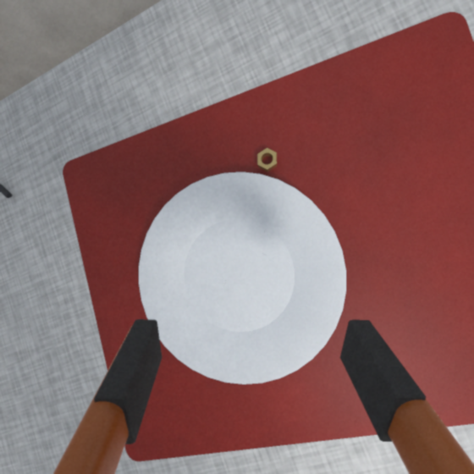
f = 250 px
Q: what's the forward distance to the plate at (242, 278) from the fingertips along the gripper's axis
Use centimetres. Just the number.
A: 10.3
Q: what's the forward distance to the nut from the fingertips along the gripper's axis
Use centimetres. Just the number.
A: 14.0
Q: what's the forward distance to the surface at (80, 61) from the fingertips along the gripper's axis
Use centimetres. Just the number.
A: 22.7
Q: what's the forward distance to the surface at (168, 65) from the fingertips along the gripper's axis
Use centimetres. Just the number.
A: 20.0
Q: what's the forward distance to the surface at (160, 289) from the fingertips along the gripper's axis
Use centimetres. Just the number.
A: 10.5
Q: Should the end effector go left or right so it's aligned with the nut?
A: right
